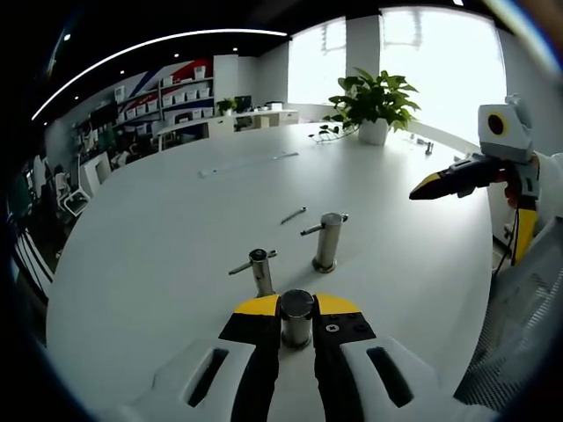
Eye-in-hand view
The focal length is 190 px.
1. Give the depth of the spot at (423, 90) relative to the camera. A rough figure will do. Say it as you would aloud.
Five feet.
2. Give the depth of the spot at (235, 83) relative to the camera. A rough figure will do. Say it as you would aloud.
Thirteen feet.
3. Give the depth of the spot at (431, 92) relative to the camera. A rough figure will do. Say it as you would aloud.
Five feet.
